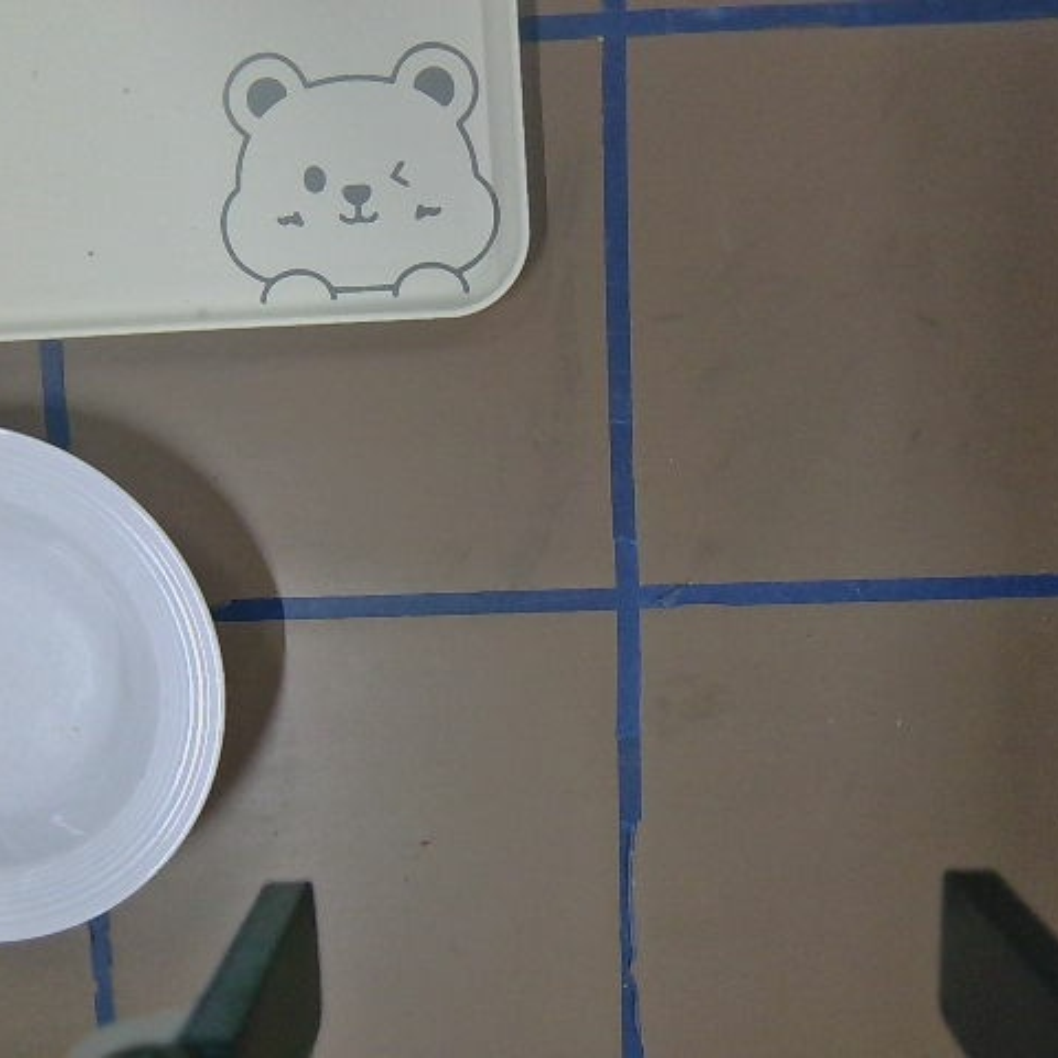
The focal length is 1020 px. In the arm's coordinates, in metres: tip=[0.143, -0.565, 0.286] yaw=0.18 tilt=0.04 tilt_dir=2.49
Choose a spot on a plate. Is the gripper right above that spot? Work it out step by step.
Plate: at (29, 673)
Where the gripper would land: (597, 622)
Error right in the picture: about -0.249 m
Error up in the picture: about -0.018 m
Picture right, in the arm's axes = (cos(yaw), sin(yaw)) = (cos(0.18), sin(0.18)) = (0.984, 0.179)
Picture up, in the arm's axes = (-sin(yaw), cos(yaw)) = (-0.179, 0.984)
Move = error right * picture right + error up * picture up = -0.249 * (0.984, 0.179) + (-0.018) * (-0.179, 0.984) = (-0.242, -0.062) m
New position = tip + move = (0.143, -0.565) + (-0.242, -0.062) = (-0.099, -0.627) m
Length of the move = sqrt((-0.242)^2 + (-0.062)^2) = 0.250 m
Lined up (within 0.02 m)? 0.250 >= 0.02, so no
